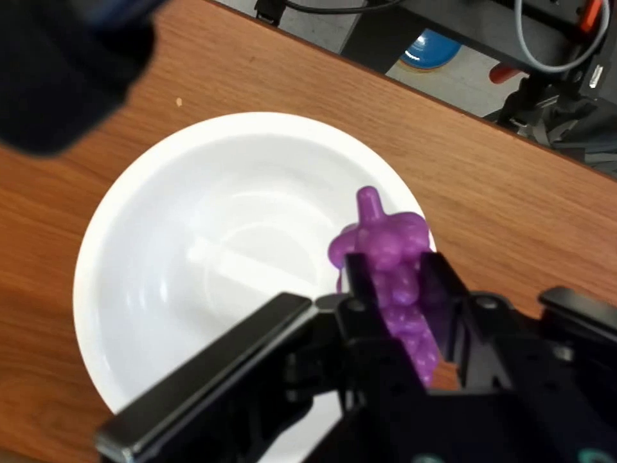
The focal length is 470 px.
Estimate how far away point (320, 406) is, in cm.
30.5
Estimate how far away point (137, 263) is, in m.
0.29
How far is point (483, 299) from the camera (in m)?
0.13
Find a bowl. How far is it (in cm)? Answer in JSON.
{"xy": [164, 212], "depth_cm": 29.3}
